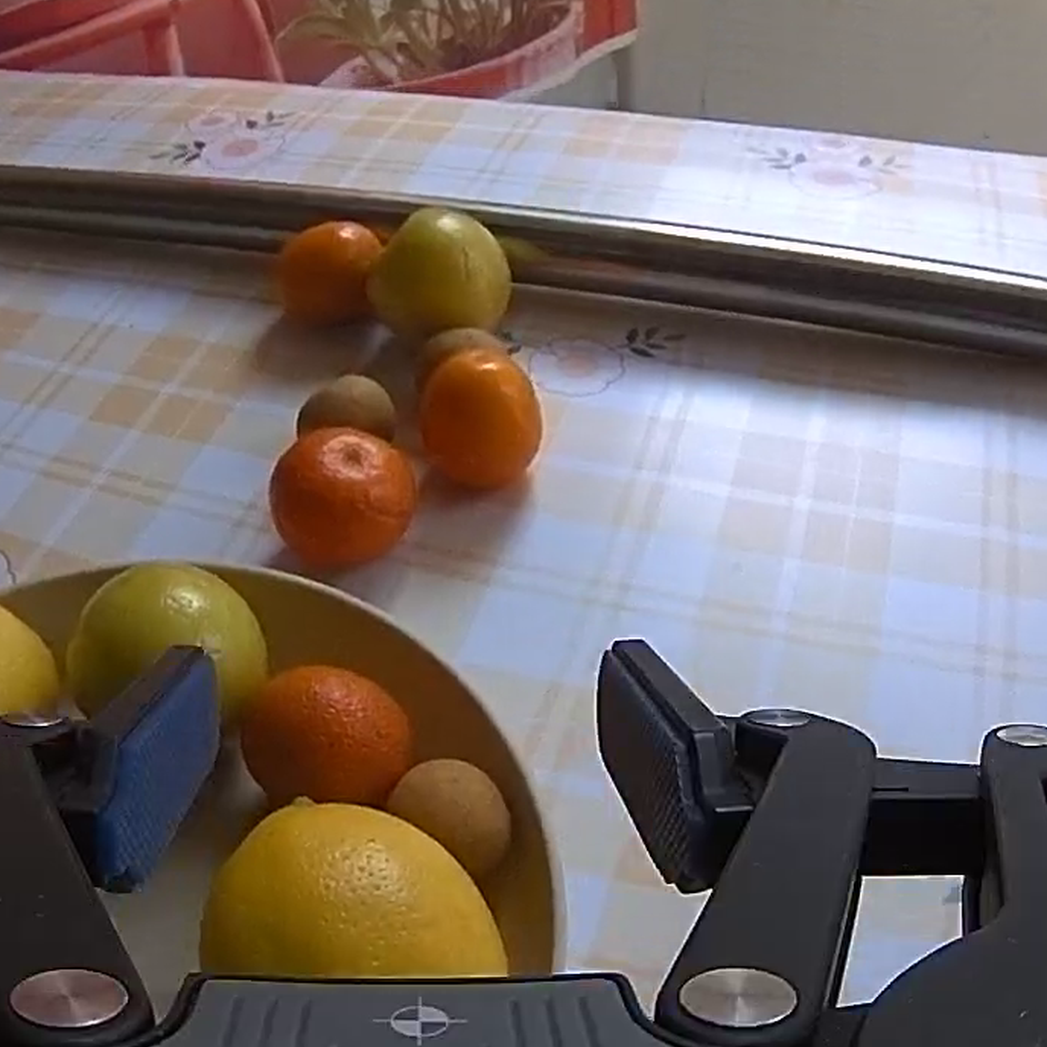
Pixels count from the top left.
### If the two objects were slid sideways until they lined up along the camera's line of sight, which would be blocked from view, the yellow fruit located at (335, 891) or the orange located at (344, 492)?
The orange.

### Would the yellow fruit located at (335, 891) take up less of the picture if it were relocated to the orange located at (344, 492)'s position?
Yes.

